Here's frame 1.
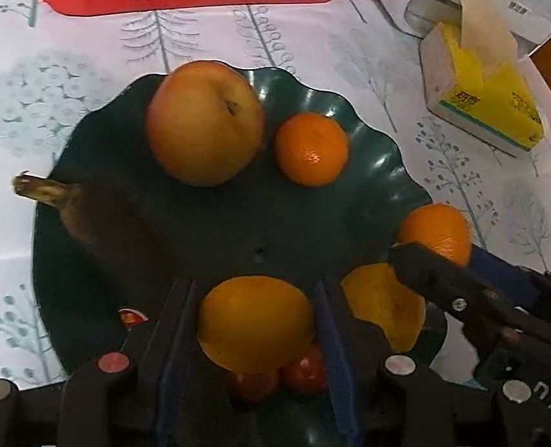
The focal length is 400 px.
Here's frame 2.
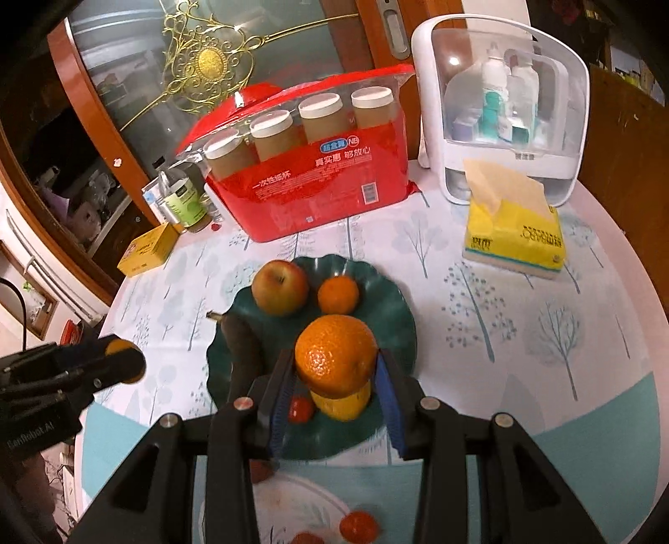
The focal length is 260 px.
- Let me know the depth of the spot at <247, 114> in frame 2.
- 0.250 metres.
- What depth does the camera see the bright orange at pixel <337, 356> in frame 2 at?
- 0.102 metres.
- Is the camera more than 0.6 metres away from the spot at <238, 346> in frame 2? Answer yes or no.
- No.
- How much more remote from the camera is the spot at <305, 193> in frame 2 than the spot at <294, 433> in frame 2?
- 0.120 metres.
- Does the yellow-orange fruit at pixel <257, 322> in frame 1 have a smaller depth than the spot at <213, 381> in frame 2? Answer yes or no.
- Yes.
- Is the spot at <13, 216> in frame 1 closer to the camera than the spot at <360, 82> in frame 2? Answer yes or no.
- Yes.
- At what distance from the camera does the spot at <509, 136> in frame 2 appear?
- 0.238 metres.
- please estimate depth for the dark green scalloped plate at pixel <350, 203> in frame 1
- 0.260 metres.
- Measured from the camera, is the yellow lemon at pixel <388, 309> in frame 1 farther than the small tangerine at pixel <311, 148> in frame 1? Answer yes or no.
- No.
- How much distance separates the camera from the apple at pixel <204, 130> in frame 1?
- 0.180 metres.
